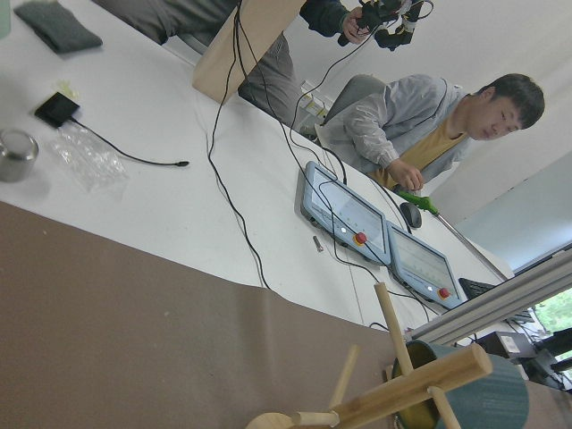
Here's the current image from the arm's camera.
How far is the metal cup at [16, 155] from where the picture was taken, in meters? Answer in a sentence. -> The metal cup at [16, 155] appears at a camera distance of 0.567 meters.
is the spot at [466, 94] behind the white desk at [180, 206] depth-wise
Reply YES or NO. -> YES.
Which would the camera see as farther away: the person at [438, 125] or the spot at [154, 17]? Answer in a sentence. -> Between the spot at [154, 17] and the person at [438, 125], the one that lies farther from the camera is the person at [438, 125].
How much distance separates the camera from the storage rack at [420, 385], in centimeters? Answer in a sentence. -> Looking through the camera, the storage rack at [420, 385] is about 33.4 centimeters away.
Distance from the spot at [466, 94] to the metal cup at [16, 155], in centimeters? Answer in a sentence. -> The real-world distance between the metal cup at [16, 155] and the spot at [466, 94] is approximately 157.7 centimeters.
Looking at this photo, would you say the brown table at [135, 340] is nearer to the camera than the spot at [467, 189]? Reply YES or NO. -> YES.
